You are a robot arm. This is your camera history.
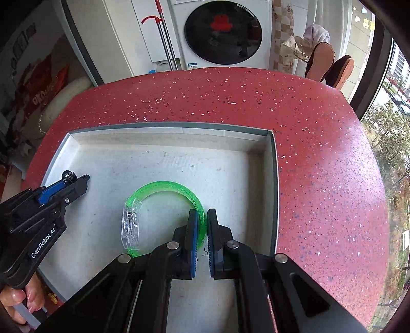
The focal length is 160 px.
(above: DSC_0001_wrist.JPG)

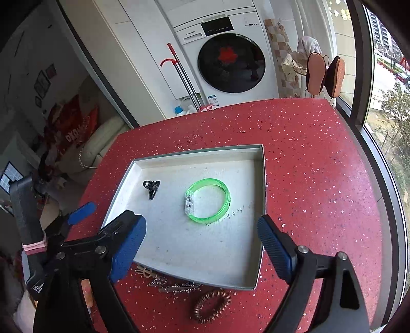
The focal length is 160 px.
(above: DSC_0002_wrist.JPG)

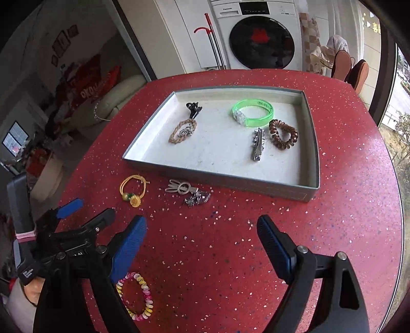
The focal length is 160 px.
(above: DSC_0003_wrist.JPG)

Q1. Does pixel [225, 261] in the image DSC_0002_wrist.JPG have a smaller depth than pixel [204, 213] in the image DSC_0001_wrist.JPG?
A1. no

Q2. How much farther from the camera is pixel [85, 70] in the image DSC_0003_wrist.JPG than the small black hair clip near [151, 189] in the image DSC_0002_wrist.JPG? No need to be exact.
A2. 44 inches

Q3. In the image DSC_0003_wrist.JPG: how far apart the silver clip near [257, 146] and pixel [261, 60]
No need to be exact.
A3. ~46 inches

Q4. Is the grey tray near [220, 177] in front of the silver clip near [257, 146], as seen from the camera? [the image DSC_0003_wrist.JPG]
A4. yes

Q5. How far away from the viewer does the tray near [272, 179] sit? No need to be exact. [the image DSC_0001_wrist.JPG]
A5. ~4 inches

